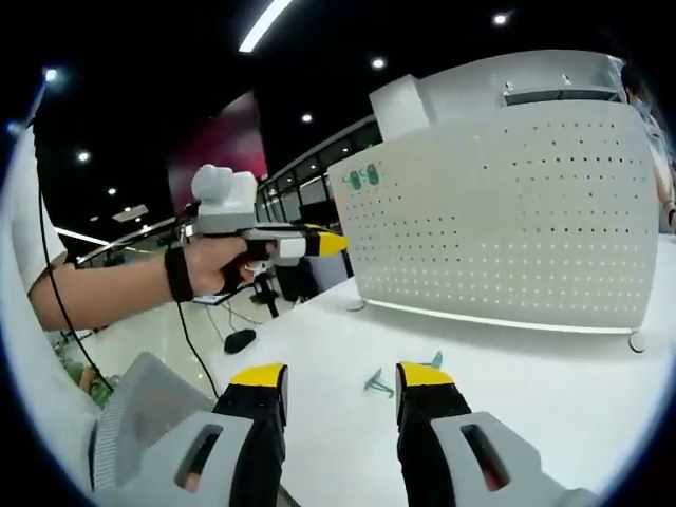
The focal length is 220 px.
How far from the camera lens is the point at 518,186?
243 mm

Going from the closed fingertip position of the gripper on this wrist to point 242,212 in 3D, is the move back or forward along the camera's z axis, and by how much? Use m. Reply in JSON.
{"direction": "forward", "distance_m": 0.084}

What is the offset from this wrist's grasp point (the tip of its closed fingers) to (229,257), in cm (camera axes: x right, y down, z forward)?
(-13.1, -5.9, 9.2)

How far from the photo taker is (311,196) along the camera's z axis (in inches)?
193.33

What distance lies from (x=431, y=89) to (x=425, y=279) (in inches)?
116.71

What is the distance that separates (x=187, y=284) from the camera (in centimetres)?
19.0

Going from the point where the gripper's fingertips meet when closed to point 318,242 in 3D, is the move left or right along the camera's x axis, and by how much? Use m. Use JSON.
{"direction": "left", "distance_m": 0.039}

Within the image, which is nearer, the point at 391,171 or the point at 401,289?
the point at 391,171

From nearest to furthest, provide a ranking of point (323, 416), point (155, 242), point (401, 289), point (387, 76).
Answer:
point (323, 416) → point (401, 289) → point (387, 76) → point (155, 242)

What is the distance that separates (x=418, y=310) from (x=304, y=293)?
7.736 feet

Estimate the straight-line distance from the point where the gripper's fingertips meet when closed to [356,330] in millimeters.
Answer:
363

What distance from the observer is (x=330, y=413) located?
0.860 feet

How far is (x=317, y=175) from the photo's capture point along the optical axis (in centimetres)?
461.1

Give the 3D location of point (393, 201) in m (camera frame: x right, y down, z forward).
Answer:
(0.104, -0.120, 0.429)

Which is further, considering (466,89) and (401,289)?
(466,89)

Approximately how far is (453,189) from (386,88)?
114.39 inches

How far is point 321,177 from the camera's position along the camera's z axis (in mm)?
4564

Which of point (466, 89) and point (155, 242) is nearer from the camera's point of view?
point (466, 89)

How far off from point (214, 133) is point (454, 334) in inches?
37.82

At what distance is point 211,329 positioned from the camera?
2537 millimetres

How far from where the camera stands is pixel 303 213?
3052 mm

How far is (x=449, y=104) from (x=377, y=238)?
2.73 meters

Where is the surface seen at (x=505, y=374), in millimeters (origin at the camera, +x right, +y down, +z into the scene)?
(233, 161, 222)

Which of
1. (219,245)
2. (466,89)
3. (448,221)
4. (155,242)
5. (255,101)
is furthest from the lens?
(155,242)

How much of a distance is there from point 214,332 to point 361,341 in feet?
8.78

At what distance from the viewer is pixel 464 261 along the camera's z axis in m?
0.36

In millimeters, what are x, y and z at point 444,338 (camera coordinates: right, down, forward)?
(187, 141, 359)
